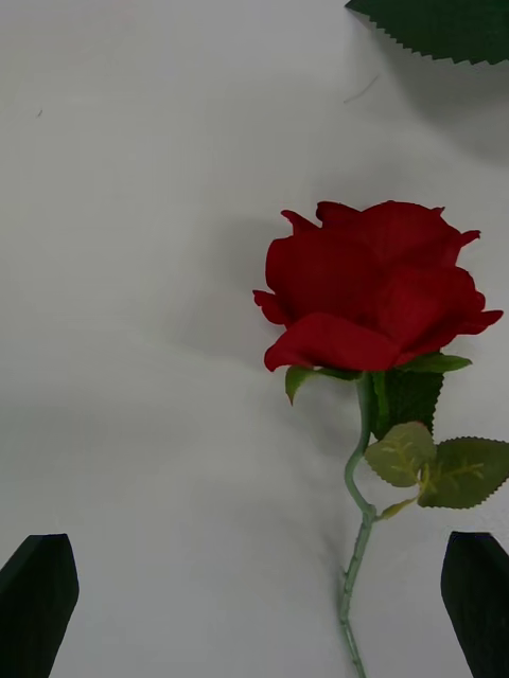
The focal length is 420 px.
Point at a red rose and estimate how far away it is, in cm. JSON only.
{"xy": [386, 286], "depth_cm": 13.5}
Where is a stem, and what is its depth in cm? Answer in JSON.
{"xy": [370, 516], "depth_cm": 22.3}
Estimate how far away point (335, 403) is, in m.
0.214
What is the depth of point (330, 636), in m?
0.262
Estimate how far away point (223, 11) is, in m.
0.164
